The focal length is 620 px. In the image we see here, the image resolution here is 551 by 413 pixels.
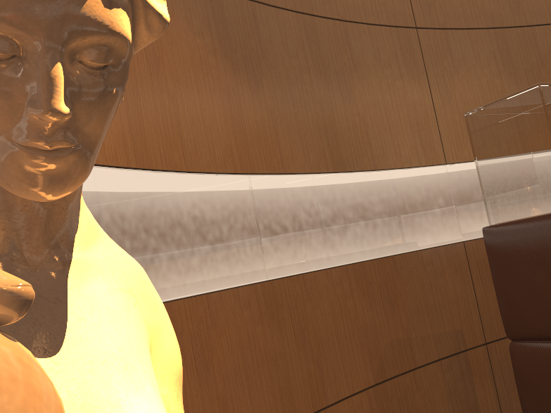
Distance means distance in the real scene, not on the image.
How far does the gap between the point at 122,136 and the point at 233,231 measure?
22.1 inches

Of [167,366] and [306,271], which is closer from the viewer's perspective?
[167,366]

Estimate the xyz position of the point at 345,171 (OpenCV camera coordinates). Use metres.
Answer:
(0.31, -0.16, 2.78)

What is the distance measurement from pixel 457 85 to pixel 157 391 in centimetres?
306

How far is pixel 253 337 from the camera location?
2.18 meters

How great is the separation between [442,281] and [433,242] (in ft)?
0.63

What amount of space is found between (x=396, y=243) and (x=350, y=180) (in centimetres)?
38

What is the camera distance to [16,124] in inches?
17.7

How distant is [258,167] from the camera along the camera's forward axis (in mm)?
2398

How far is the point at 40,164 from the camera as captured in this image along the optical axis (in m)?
0.46

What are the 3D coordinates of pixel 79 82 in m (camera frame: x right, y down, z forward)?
(-0.14, -0.09, 0.46)

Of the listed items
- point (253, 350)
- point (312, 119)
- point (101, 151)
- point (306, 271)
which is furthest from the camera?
point (312, 119)

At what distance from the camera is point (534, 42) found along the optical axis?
11.6 feet

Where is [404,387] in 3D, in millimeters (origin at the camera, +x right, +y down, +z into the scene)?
(565, 792, 2743)

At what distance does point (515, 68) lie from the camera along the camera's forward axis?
3.47 m

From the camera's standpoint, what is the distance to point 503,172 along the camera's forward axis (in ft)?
8.36

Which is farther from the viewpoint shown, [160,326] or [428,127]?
[428,127]

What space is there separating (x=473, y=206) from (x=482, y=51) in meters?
0.90

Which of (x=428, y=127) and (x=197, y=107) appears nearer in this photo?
(x=197, y=107)

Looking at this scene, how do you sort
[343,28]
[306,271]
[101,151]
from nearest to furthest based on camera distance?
[101,151] < [306,271] < [343,28]

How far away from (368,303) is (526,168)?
34.1 inches

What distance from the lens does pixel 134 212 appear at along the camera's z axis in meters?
1.84

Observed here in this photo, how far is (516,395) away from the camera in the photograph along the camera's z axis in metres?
3.11
